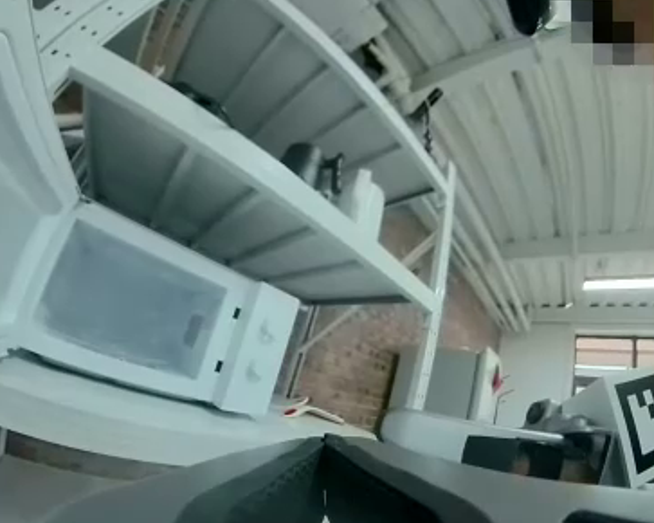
- the surface at (226, 220) distance from the surface at (399, 278): 0.453 m.
- pixel of the microwave: (161, 311)
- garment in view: False.
- sensor-to-surface at (168, 139) distance: 0.414 m.
